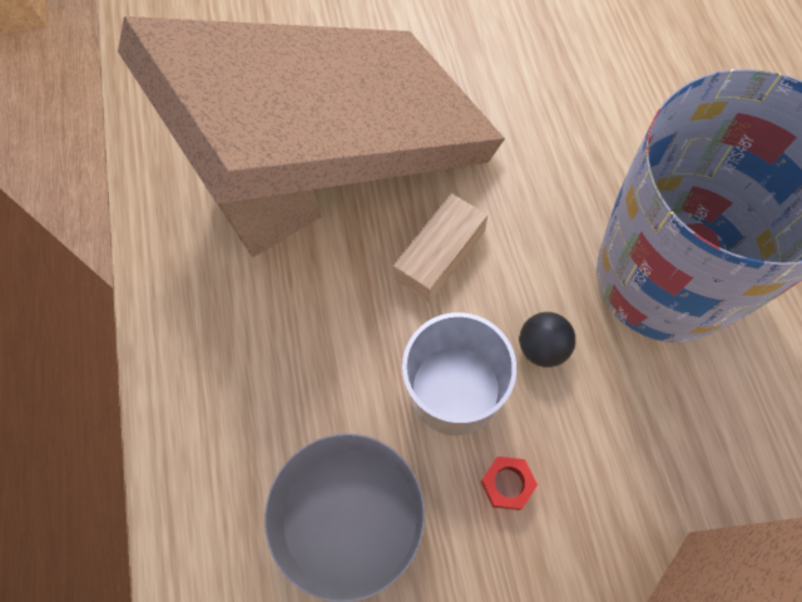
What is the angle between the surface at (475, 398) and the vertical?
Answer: 90°
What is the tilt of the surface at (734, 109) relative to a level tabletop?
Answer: 89°
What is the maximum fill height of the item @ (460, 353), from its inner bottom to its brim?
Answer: 5.7 centimetres
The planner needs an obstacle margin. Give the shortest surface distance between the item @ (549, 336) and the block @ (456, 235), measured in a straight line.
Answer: 6.9 centimetres
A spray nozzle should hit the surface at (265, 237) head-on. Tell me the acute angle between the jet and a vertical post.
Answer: 90°
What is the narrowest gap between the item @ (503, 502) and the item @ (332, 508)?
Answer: 4.2 centimetres
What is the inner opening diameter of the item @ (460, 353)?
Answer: 6.7 centimetres
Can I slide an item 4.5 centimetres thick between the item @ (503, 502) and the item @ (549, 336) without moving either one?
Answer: yes
